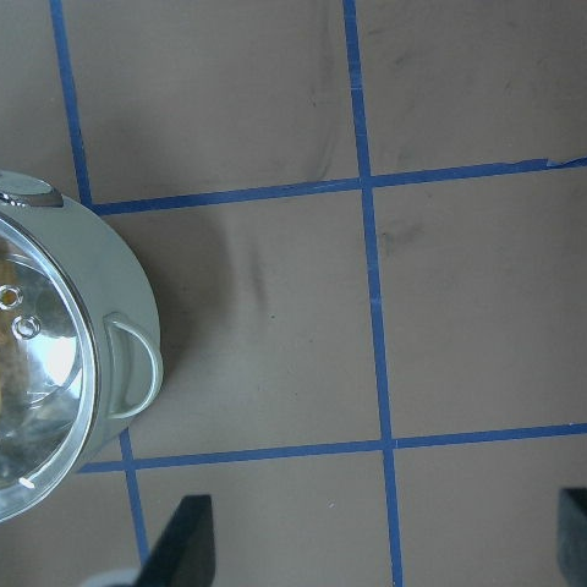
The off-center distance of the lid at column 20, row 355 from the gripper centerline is 27 centimeters left.
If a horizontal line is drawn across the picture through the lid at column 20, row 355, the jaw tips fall below it.
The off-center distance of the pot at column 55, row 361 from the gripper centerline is 25 centimeters left.
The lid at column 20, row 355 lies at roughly 46 centimeters from the camera.
